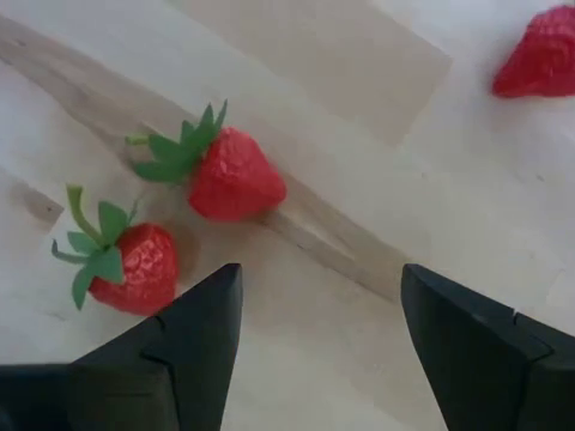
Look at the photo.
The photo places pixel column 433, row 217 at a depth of 15.2 cm.
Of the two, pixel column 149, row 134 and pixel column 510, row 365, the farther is pixel column 149, row 134.
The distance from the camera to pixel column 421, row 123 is 15.1 cm.
